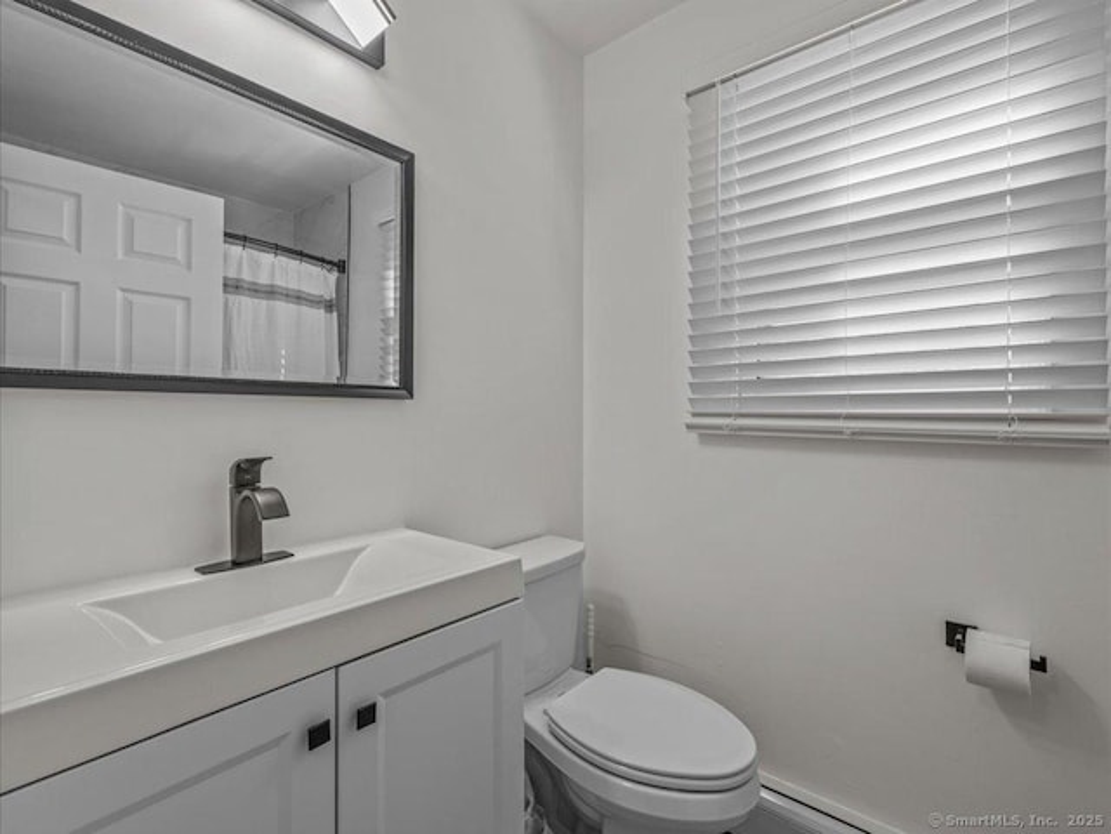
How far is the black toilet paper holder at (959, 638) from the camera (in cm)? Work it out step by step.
Edges: (944, 633), (1047, 660)
Physical span ~ 24.3 cm
Apparent span = sqrt((1047 - 944)**2 + (660 - 633)**2) = 106 px
Focal length ~ 570 px
Distance = focal length * physical span / apparent span = 570 * 24.3 / 106 = 130.7 cm
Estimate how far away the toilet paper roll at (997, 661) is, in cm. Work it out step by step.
Edges: (963, 661), (1031, 661)
Physical span ~ 14.1 cm
Apparent span = 1031 - 963 = 68 px
Distance = focal length * physical span / apparent span = 570 * 14.1 / 68 = 118.2 cm
